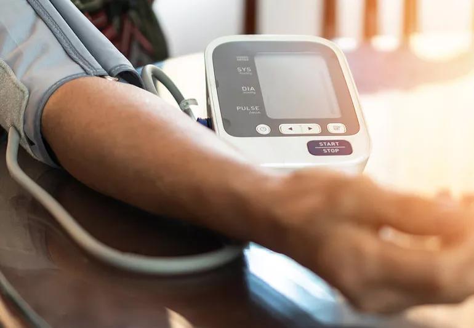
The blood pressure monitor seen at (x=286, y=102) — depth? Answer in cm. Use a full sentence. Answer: The blood pressure monitor seen at (x=286, y=102) sits 76.2 cm from the camera.
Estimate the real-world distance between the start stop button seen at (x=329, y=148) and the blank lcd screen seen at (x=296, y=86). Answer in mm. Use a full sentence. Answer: The blank lcd screen seen at (x=296, y=86) lies at a distance from the start stop button seen at (x=329, y=148) of about 70 mm.
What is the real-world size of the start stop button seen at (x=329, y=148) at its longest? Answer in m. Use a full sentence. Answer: The longest visible dimension of the start stop button seen at (x=329, y=148) is 0.032 m.
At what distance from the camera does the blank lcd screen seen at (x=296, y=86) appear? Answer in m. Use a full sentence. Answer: The depth of the blank lcd screen seen at (x=296, y=86) is 0.773 m.
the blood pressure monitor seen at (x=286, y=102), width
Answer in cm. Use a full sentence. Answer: Measured across, the blood pressure monitor seen at (x=286, y=102) comes to 10.7 cm.
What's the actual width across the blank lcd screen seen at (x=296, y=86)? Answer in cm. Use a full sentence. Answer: The blank lcd screen seen at (x=296, y=86) measures 5.9 cm across.
